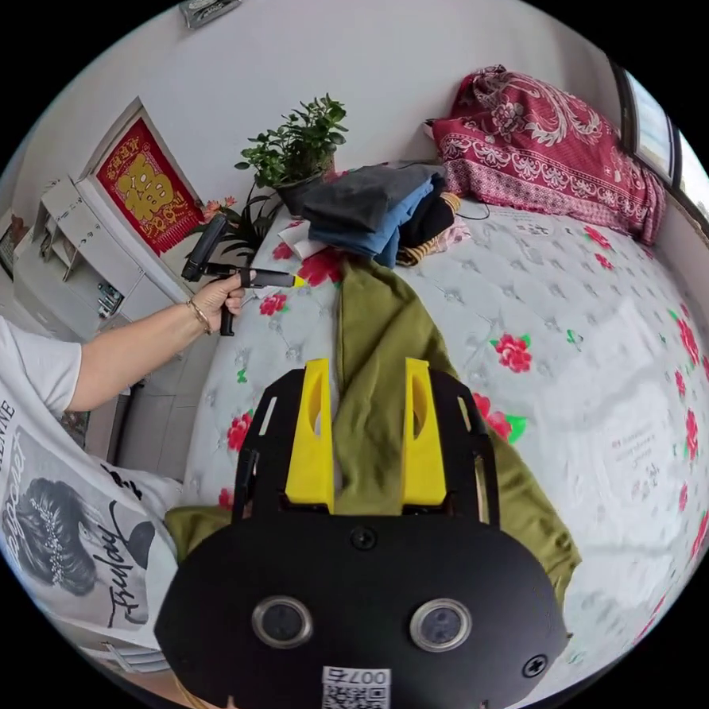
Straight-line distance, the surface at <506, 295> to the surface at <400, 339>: 235 mm.
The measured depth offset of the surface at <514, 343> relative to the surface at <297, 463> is 239 mm.
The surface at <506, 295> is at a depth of 352 mm.
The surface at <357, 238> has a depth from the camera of 382 mm.
